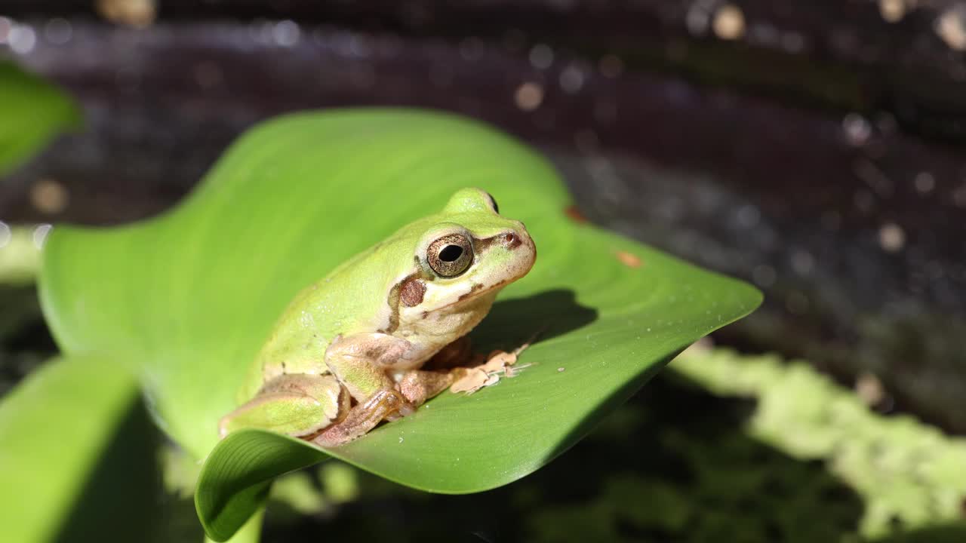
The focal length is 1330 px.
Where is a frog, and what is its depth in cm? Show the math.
Pixel: (383, 326)
Edges: (221, 434), (514, 219)
Apparent span = sqrt((514 - 221)**2 + (434 - 219)**2) = 363 px
Actual span ~ 3.1 cm
Depth = focal length * actual span / apparent span = 1330 * 3.1 / 363 = 11.4 cm
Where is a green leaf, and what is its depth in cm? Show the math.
Pixel: (335, 216)
Edges: (41, 283), (746, 312)
Apparent span = sqrt((746 - 41)**2 + (312 - 283)**2) = 706 px
Actual span ~ 6.8 cm
Depth = focal length * actual span / apparent span = 1330 * 6.8 / 706 = 12.8 cm
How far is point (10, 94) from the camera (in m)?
0.17
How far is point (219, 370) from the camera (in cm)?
12.5
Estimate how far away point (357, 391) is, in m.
0.11
